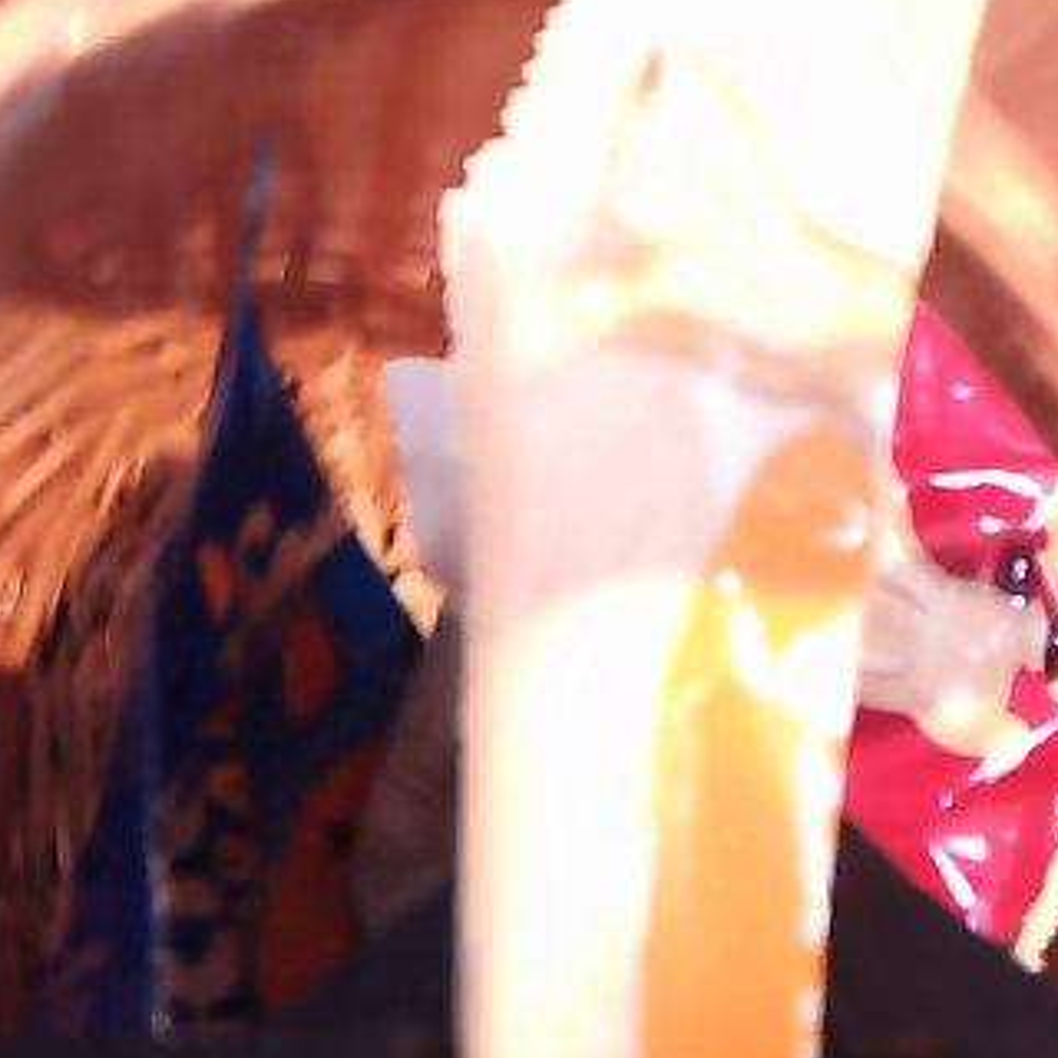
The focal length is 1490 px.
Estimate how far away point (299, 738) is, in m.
0.151
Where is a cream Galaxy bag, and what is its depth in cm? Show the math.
Location: (689, 229)
Edges: (457, 359), (891, 426)
Span in the image = √((891 - 457)² + (426 - 359)²) = 439 px
Physical span ≈ 2.3 cm
Distance from the camera = focal length · physical span / span in the image = 1490 · 2.3 / 439 = 7.8 cm
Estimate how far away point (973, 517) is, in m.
0.160
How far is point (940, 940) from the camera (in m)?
0.088
